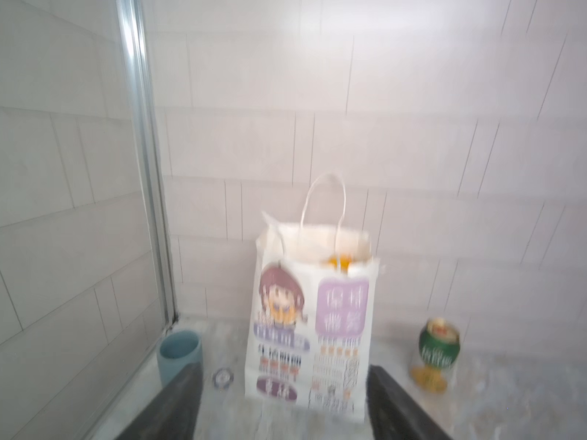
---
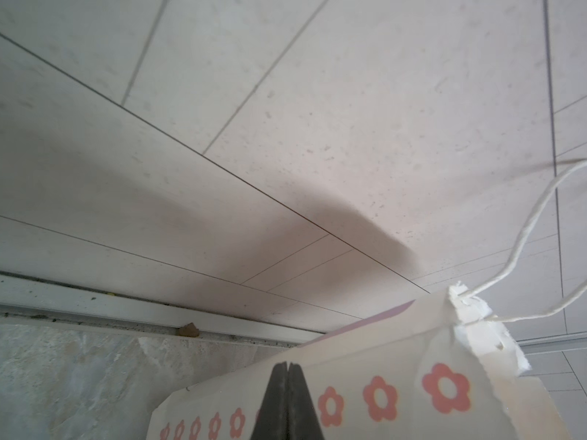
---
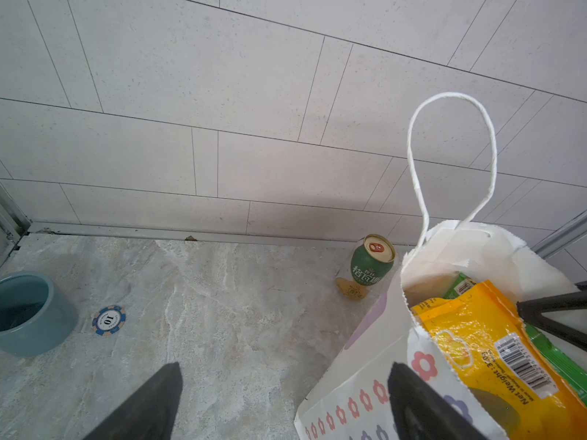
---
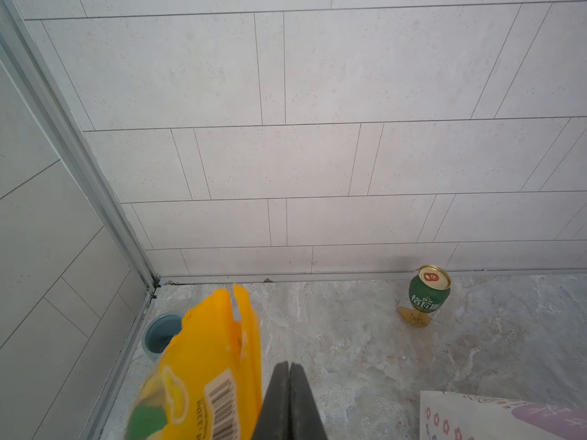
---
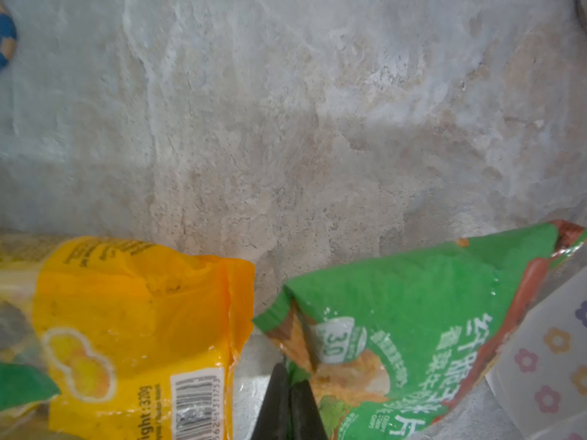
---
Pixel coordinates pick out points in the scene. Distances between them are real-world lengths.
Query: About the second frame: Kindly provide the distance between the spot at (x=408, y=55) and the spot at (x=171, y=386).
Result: 0.307 m
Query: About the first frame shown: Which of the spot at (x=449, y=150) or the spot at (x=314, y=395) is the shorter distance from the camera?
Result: the spot at (x=314, y=395)
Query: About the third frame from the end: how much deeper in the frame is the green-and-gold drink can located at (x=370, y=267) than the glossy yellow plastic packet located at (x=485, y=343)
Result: 0.148 m
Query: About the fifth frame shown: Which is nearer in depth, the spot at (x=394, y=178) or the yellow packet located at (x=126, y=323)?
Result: the yellow packet located at (x=126, y=323)
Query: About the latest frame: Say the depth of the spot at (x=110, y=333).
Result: 0.089 m
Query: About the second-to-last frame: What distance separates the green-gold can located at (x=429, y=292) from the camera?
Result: 0.440 m
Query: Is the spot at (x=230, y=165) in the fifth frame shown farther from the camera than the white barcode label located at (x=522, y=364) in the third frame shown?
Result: no
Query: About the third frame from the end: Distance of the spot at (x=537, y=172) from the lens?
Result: 0.529 m
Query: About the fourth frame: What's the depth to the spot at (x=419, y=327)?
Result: 0.497 m
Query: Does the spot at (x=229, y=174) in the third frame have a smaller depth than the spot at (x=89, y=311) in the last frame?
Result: no
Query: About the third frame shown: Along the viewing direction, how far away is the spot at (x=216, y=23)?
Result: 0.290 m
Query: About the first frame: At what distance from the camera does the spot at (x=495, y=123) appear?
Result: 0.479 m
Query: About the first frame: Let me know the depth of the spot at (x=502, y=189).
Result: 0.509 m
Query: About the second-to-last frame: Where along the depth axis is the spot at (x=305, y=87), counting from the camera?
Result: 0.383 m
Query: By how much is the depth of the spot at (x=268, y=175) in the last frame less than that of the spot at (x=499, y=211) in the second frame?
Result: 0.055 m
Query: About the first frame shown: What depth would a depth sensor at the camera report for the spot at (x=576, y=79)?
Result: 0.451 m
